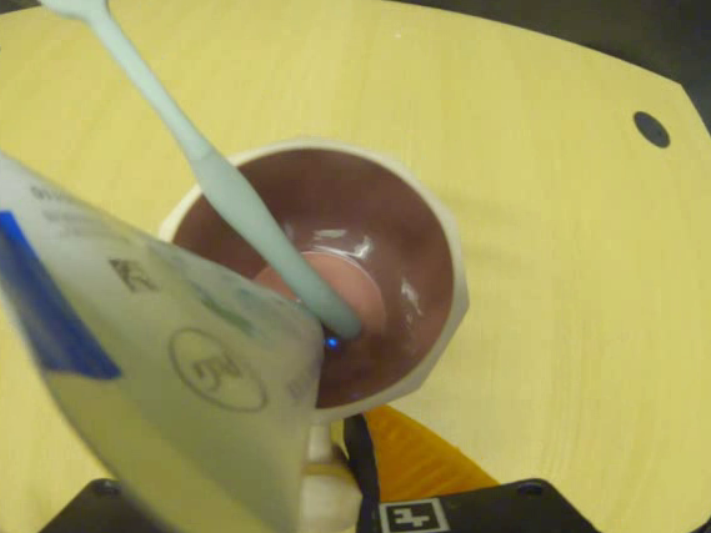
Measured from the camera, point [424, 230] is 12 centimetres away.
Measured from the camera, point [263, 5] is 29 centimetres away.
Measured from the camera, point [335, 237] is 15 centimetres away.
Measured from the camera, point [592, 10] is 29 centimetres away.
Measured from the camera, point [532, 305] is 22 centimetres away.
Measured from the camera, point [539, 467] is 18 centimetres away.
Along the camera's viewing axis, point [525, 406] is 19 centimetres out.
